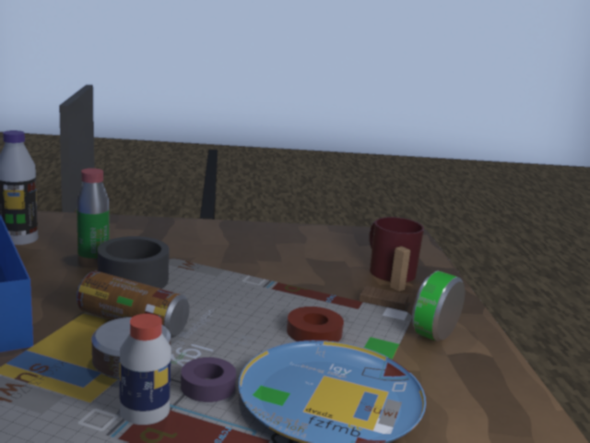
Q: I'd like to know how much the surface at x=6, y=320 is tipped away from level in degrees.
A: 90°.
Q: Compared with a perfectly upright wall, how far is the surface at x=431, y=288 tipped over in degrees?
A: 51°.
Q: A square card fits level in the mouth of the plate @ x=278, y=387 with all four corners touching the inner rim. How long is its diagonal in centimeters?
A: 19.4 cm.
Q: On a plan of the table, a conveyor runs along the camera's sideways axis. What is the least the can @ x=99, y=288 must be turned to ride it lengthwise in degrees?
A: 23°.
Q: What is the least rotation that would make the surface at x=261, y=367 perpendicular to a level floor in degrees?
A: 64°.
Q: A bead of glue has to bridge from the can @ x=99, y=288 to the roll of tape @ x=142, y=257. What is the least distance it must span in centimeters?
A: 3.0 cm.
